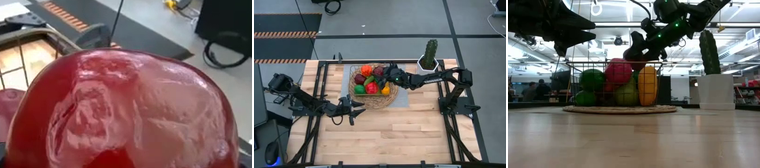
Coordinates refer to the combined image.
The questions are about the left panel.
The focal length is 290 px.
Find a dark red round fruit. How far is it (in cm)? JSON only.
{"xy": [121, 152], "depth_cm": 6.8}
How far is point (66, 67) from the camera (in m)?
0.081
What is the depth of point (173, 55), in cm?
211.8
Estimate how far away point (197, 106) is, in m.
0.077
